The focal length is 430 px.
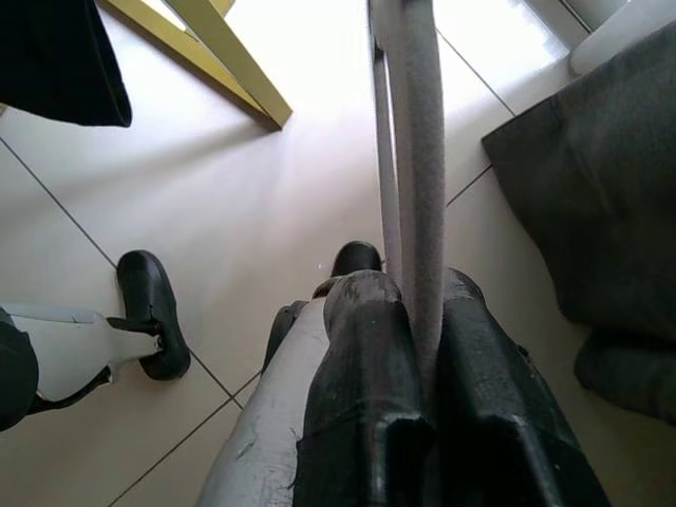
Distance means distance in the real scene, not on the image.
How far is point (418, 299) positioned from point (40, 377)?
369mm

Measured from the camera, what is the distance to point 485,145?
0.60 m

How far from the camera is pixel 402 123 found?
0.06 metres

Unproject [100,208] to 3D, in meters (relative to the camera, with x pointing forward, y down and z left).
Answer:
(0.624, -0.055, 0.346)

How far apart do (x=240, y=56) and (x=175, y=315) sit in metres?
0.38

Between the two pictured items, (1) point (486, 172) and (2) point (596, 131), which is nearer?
(2) point (596, 131)

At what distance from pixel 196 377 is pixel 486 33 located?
0.65m

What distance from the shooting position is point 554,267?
23.89 inches

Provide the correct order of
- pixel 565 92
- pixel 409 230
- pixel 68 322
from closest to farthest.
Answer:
pixel 409 230 < pixel 68 322 < pixel 565 92

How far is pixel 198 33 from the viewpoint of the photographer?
34.3 cm

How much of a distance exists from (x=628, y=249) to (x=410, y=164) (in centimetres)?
52.2

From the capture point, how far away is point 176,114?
0.61m

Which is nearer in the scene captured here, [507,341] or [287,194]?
[507,341]

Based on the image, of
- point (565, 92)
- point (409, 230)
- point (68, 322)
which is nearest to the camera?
point (409, 230)

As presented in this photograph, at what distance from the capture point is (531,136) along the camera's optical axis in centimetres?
56.7

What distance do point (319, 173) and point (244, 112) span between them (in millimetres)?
137

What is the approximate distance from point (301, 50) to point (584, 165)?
39.5 cm

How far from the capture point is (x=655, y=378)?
0.49 meters

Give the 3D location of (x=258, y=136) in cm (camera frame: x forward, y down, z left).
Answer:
(61.1, -15.6, 11.4)

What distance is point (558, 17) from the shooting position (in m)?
0.58

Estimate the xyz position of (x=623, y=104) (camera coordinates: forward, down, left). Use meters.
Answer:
(0.418, -0.139, -0.278)

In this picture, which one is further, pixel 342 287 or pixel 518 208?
pixel 518 208

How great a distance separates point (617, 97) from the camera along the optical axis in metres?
0.42
